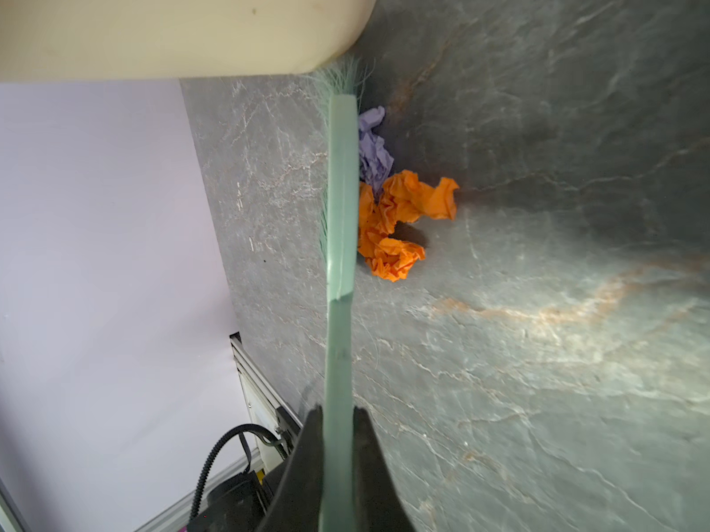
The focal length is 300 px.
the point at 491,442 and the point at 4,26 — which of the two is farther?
the point at 491,442

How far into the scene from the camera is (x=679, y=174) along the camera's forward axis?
0.087 m

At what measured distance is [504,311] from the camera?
137mm

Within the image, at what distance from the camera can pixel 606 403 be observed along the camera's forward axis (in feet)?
0.387

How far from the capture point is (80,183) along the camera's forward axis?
0.421 m

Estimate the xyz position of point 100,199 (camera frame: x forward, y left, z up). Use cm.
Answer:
(44.1, 40.1, 9.8)

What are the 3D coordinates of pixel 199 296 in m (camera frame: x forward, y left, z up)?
(0.566, 0.304, -0.055)

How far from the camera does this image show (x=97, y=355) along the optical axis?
19.04 inches

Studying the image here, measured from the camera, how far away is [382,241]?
15.9cm

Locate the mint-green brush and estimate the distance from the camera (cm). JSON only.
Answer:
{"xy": [340, 207], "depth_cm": 9.4}

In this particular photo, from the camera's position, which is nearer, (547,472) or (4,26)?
(4,26)

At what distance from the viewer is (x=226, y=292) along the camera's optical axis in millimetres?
597

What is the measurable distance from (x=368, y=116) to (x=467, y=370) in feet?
0.446

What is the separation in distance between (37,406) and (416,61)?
684 mm

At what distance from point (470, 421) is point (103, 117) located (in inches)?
23.09

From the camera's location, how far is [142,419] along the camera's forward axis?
1.803ft

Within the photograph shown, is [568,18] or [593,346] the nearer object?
[568,18]

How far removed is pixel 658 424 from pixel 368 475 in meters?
0.105
